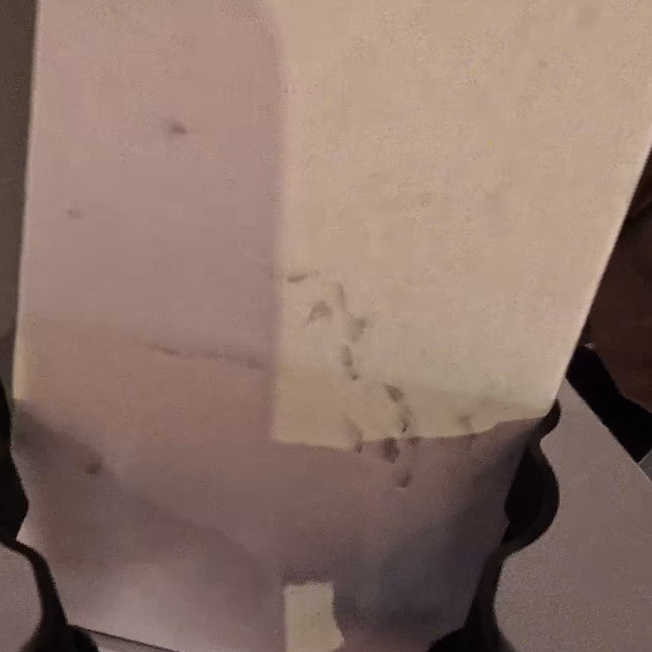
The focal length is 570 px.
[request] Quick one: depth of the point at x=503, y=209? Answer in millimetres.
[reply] Its depth is about 105 mm.
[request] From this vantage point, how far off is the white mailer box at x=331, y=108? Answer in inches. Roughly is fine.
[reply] Roughly 4 in from the viewpoint.
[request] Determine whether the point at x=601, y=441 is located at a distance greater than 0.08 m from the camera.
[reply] Yes.
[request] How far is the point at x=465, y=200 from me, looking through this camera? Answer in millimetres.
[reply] The camera is 104 mm from the point at x=465, y=200.
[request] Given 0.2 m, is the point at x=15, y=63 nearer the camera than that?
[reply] Yes.
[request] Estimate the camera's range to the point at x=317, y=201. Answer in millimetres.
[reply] Maybe 104 mm.
